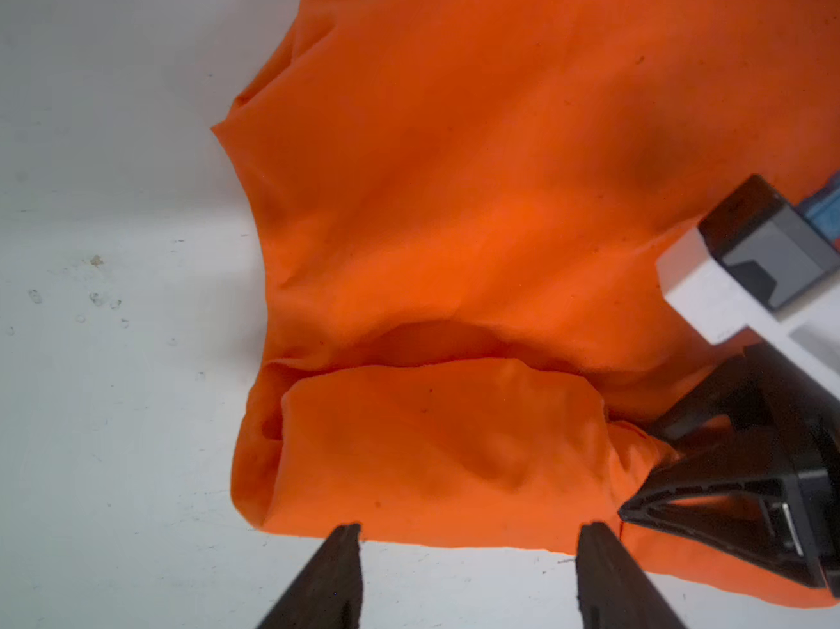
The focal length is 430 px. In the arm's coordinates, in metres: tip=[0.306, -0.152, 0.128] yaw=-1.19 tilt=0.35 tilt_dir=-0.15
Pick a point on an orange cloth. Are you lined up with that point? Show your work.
Orange cloth: pixel (517, 93)
Where the gripper would land: (437, 387)
Gap right in the image ~ 0.038 m
Gap up in the image ~ 0.116 m
Image right, in the arm's axes = (cos(yaw), sin(yaw)) = (cos(-1.19), sin(-1.19)) = (0.372, -0.928)
Image up, in the arm's axes = (-sin(yaw), cos(yaw)) = (0.928, 0.372)
Move = gap right * image right + gap up * image up = 0.038 * (0.372, -0.928) + 0.116 * (0.928, 0.372) = (0.122, 0.008) m
Goal = tip + move = (0.306, -0.152) + (0.122, 0.008) = (0.428, -0.144) m
Length of the move = sqrt(0.122**2 + 0.008**2) = 0.122 m
Lined up (within 0.02 m)? 0.122 >= 0.02, so no
